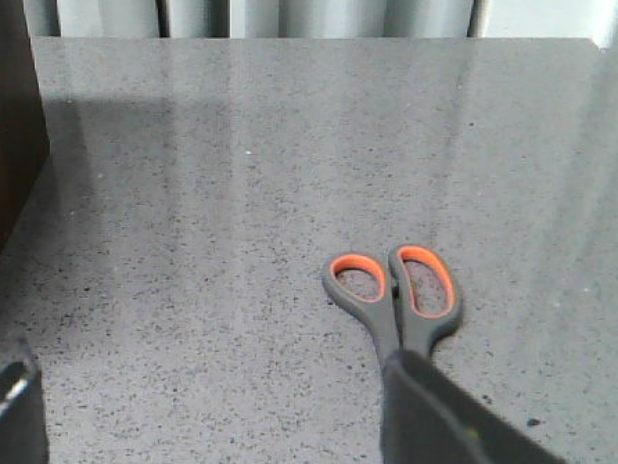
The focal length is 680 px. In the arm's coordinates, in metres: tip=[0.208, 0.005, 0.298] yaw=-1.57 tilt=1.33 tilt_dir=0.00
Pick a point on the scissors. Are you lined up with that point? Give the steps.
Scissors: pixel (396, 323)
Going straight down, the gripper lands: below the image
Offset right in the image ≈ 0.095 m
Offset up in the image ≈ 0.196 m
Image right, in the arm's axes = (cos(yaw), sin(yaw)) = (cos(-1.57), sin(-1.57)) = (0.001, -1.000)
Image up, in the arm's axes = (-sin(yaw), cos(yaw)) = (1.000, 0.001)
Move = offset right × image right + offset up × image up = 0.095 × (0.001, -1.000) + 0.196 × (1.000, 0.001) = (0.196, -0.095) m
Target = tip + move = (0.208, 0.005) + (0.196, -0.095) = (0.404, -0.090) m
Distance to move = √(0.196² + (-0.095)²) = 0.218 m
Lined up (within 0.02 m)? 0.218 ≥ 0.02, so no
